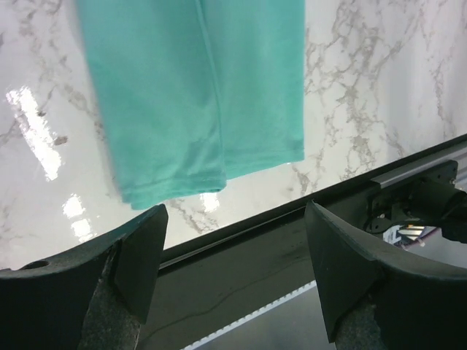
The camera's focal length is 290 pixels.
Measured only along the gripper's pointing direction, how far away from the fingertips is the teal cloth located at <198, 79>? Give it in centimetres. 16 cm.
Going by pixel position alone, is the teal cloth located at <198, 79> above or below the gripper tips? Above.
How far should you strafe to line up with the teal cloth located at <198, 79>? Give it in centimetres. 3 cm left.
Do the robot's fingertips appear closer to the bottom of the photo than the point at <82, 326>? No.
